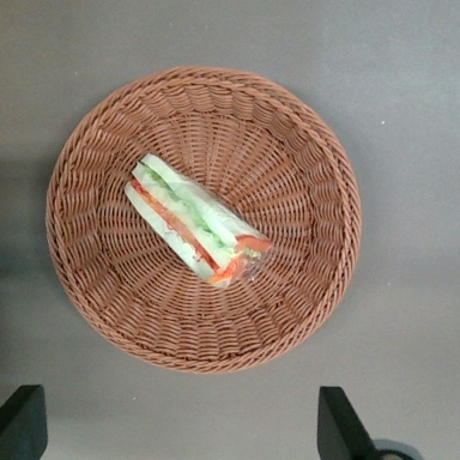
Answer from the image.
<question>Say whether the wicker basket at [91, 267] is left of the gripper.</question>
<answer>yes</answer>
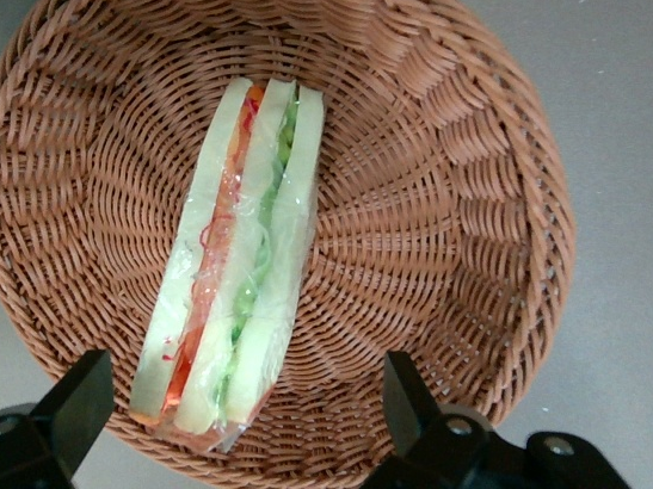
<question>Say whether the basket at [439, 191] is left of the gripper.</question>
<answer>no</answer>
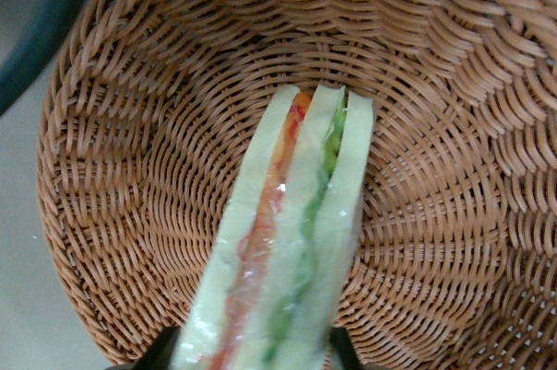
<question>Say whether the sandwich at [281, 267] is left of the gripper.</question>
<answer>no</answer>
